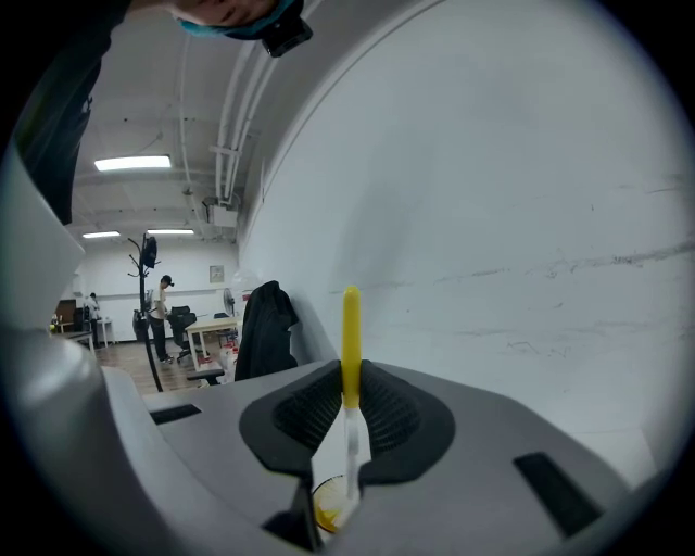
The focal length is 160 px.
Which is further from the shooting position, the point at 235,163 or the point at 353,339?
the point at 235,163

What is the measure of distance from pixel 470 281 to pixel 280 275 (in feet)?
3.598

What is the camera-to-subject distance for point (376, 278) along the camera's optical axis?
17.69 inches

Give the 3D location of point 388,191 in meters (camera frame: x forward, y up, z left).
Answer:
(0.404, 0.230, -0.099)

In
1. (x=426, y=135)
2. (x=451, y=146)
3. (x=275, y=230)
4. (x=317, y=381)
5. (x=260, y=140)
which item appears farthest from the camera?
(x=260, y=140)

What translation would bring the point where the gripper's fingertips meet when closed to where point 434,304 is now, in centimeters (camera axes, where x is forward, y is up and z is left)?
(21.8, -0.4, -18.5)

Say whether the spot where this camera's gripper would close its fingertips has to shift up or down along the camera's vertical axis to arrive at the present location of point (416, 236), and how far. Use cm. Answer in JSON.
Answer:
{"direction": "up", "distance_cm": 14.7}

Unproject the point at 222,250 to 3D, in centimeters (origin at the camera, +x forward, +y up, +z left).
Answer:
(393.6, 77.7, 366.6)

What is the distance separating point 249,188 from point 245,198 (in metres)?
0.350

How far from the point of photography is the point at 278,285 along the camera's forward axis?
0.799m

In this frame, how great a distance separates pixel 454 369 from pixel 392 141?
0.591 metres

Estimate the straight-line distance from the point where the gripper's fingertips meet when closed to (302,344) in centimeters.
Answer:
88.0

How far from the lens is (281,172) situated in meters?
1.109

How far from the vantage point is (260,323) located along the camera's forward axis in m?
0.615

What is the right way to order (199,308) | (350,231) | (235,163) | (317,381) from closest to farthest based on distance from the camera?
(317,381) < (350,231) < (235,163) < (199,308)

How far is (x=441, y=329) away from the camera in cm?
31.3

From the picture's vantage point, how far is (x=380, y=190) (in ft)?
1.389

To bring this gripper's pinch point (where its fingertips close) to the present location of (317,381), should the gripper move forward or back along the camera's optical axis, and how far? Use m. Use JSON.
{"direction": "back", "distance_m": 0.024}

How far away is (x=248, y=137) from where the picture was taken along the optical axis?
1648mm

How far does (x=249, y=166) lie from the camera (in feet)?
7.142

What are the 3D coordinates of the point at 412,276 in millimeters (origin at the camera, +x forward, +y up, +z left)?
(366, 3, -140)

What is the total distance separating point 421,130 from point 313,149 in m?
0.637

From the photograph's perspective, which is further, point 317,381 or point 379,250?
point 379,250

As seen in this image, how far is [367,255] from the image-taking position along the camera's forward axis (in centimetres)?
47.2

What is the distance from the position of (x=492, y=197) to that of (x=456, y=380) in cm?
36.9

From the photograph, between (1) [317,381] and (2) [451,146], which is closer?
(1) [317,381]

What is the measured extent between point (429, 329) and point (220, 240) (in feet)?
17.491
